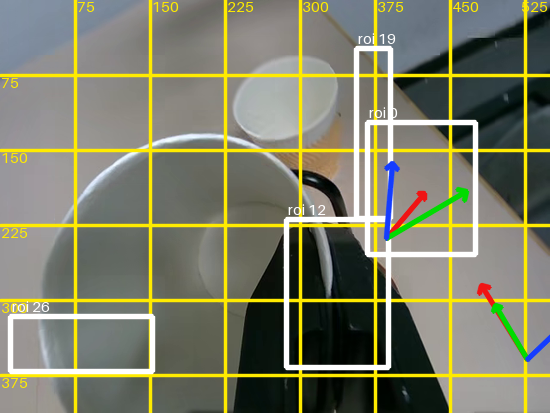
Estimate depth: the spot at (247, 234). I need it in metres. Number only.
0.134
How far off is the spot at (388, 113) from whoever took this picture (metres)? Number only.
0.293
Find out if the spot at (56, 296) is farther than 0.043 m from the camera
Yes.
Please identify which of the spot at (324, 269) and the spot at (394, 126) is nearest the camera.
spot at (324, 269)
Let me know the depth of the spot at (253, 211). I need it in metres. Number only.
0.133
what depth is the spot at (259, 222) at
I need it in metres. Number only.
0.133
